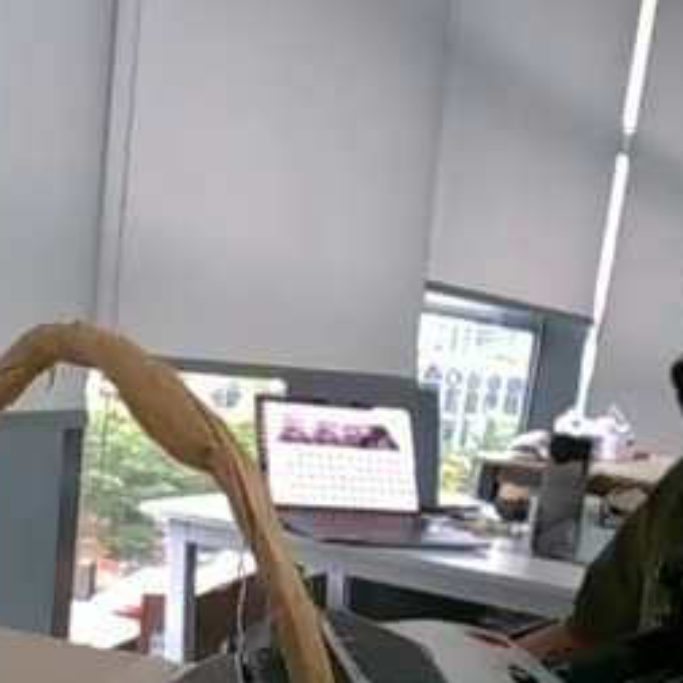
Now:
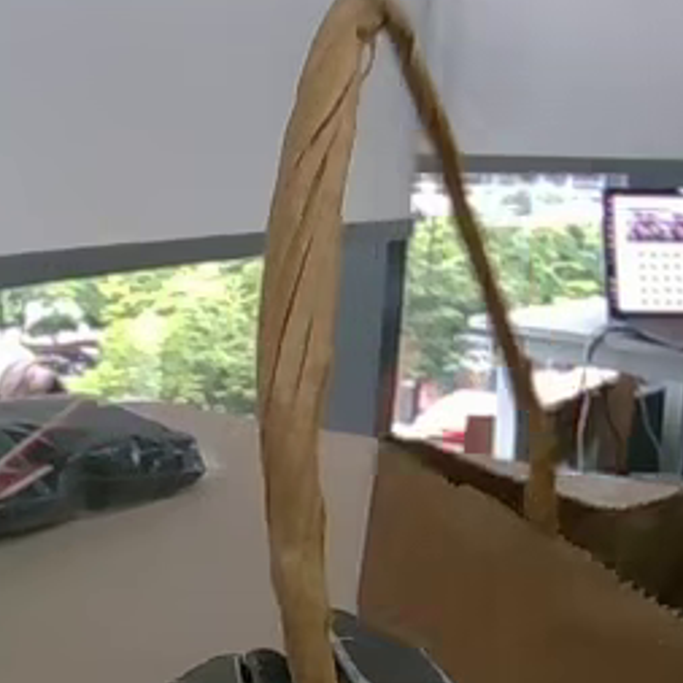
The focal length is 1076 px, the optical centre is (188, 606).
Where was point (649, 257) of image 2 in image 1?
[296, 457]
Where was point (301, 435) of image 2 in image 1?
moved
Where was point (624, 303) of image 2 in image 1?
[275, 496]
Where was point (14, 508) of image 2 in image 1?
out of view
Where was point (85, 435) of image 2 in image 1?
out of view
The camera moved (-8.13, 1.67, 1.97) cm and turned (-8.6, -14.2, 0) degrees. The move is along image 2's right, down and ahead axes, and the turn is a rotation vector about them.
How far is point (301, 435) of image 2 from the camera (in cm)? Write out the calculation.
Match in image 1: it moved, so can't triangulate
Depth ≈ 7.5 cm
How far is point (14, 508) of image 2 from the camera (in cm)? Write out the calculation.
Match in image 1: out of view, so can't triangulate
Depth ≈ 57.6 cm
